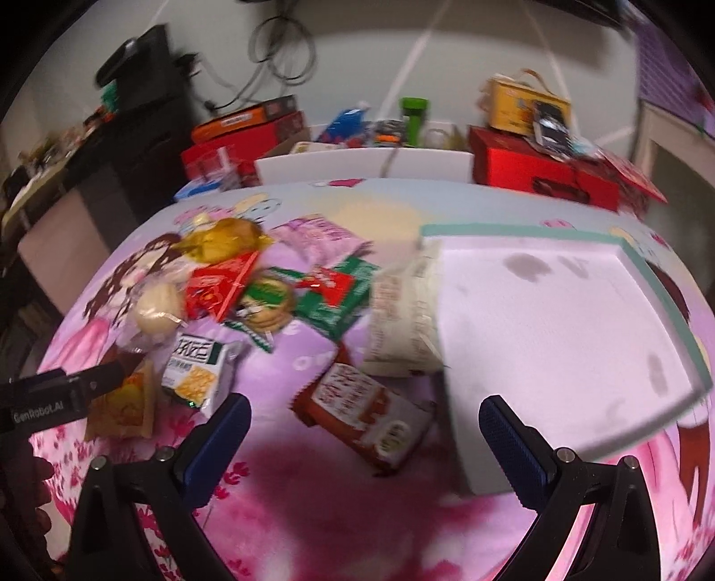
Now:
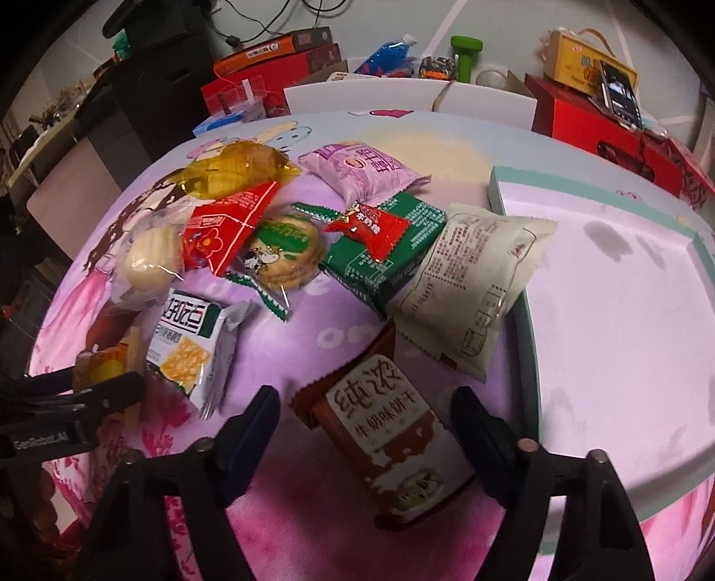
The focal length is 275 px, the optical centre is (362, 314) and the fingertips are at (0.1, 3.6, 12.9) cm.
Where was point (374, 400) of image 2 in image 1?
[344, 391]
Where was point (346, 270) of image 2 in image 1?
[312, 315]
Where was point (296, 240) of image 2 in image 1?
[275, 295]
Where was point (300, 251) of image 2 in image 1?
[278, 303]
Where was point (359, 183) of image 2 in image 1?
[318, 250]
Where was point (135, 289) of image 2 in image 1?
[144, 333]
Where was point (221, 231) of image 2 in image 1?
[219, 289]
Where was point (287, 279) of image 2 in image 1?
[270, 324]
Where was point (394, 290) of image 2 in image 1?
[347, 326]
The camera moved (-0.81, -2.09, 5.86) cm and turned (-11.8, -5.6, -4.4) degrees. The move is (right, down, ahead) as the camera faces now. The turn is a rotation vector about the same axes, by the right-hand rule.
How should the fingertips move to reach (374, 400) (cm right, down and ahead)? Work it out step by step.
Same point in image 1: (344, 391)
Lens distortion: small
With the camera's turn undone = (344, 391) rotated by (11.8, 5.6, 4.4) degrees = (368, 332)
Parallax in y = 332 − 400 = -68 px
Pixels from centre = 332 − 314 = 18 px
Depth = (focal length × move down − pixels from centre × move ahead) / parallax = (275 × (-2.09) − 18 × 5.86) / (-68) = (-574.75 − 105.48) / (-68) = -680.23 / (-68) = 10.0 cm
Right of the camera = (x − centre x) × depth / focal length = (374 − 362) × 10.0 / 275 = 0.4 cm
Down from the camera = (y − centre y) × depth / focal length = (400 − 314) × 10.0 / 275 = 3.1 cm
From the fingertips = (right, down, depth) − fingertips = (0.4, 3.1, 10.0) − (0.1, 3.6, 12.9) = (0.3, -0.5, -2.9) cm
Is that point where the fingertips would close? maybe
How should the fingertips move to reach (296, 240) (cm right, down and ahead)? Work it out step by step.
Same point in image 1: (275, 295)
Lens distortion: small
With the camera's turn undone = (275, 295) rotated by (11.8, 5.6, 4.4) degrees = (305, 232)
Parallax in x = 305 − 296 = 9 px, too small to triangulate
Depth by eye ≈ 15.6 cm
Right of the camera ≈ -3.9 cm
Down from the camera ≈ -4.4 cm
From the fingertips = (right, down, depth) − fingertips = (-3.9, -4.4, 15.6) − (0.1, 3.6, 12.9) = (-4.0, -8.0, 2.7) cm
Is that point where the fingertips would close? no
